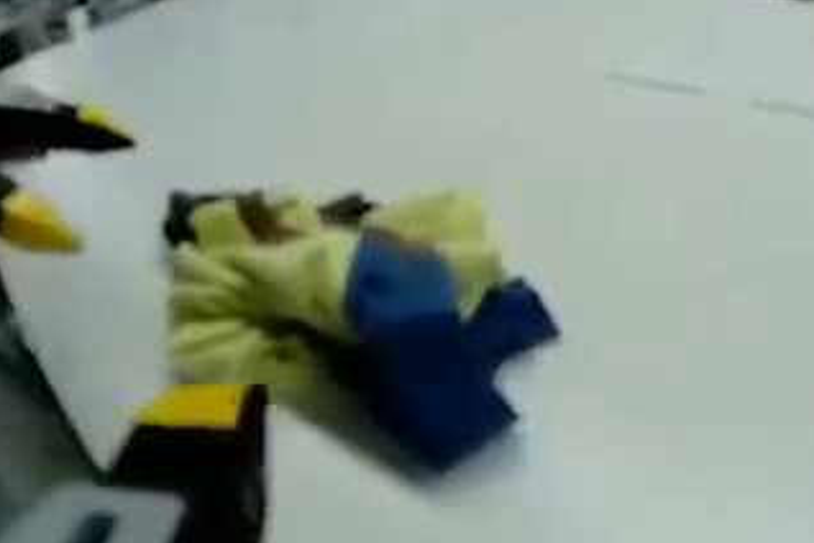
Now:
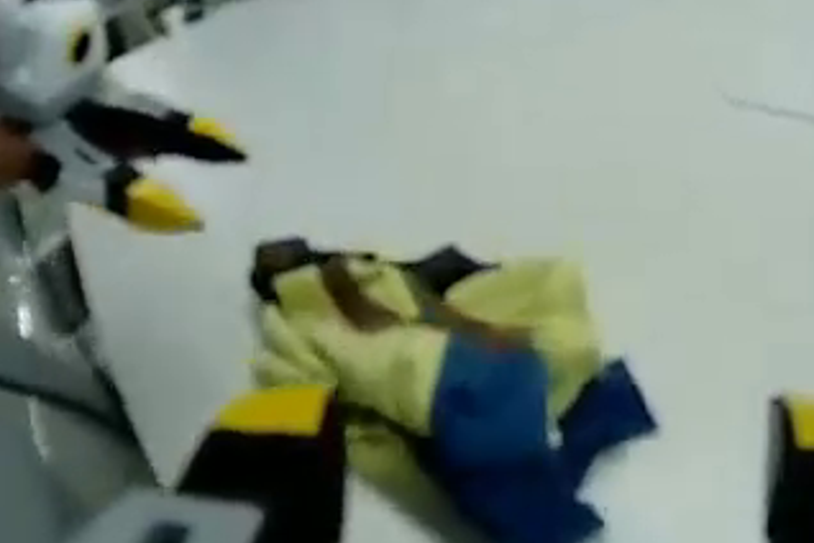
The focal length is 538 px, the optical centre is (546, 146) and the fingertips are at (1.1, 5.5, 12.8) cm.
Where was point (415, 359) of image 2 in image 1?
[328, 249]
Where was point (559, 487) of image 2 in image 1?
[474, 380]
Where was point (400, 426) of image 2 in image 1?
[314, 330]
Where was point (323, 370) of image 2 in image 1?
[238, 281]
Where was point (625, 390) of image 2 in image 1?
[527, 300]
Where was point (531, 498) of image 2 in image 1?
[446, 394]
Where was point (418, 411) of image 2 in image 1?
[331, 295]
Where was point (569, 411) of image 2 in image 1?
[476, 313]
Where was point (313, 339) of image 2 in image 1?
[228, 257]
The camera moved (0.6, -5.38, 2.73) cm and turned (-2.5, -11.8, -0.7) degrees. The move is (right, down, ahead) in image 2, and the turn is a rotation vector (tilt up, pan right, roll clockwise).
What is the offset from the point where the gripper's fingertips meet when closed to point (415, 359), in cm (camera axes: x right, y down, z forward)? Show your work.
Same point in image 1: (328, 249)
Lens distortion: too large to triangulate
Estimated depth ≈ 20.8 cm
Right of the camera ≈ -5.4 cm
Down from the camera ≈ 8.9 cm
Offset = (right, down, depth) - fingertips = (-5.4, 8.9, 20.8) - (1.1, 5.5, 12.8) = (-6.5, 3.4, 8.0) cm
Would the fingertips close on that exact spot? no
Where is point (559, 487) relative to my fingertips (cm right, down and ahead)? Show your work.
Same point in image 1: (474, 380)
Lens distortion: too large to triangulate
Estimated depth ≈ 18.0 cm
Right of the camera ≈ 0.5 cm
Down from the camera ≈ 13.3 cm
Offset = (right, down, depth) - fingertips = (0.5, 13.3, 18.0) - (1.1, 5.5, 12.8) = (-0.6, 7.8, 5.2) cm
Would the fingertips close on that exact spot? no
